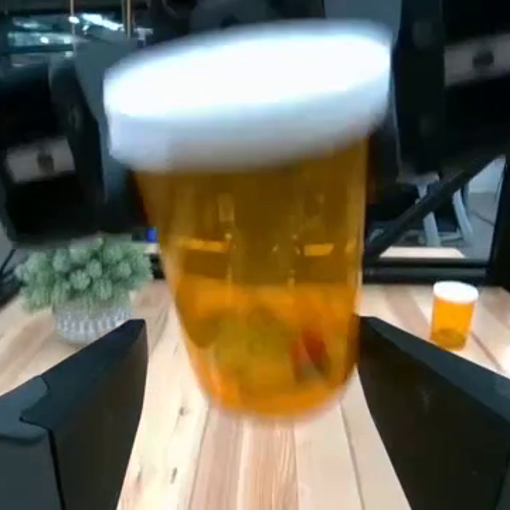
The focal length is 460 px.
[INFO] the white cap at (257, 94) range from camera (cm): 6
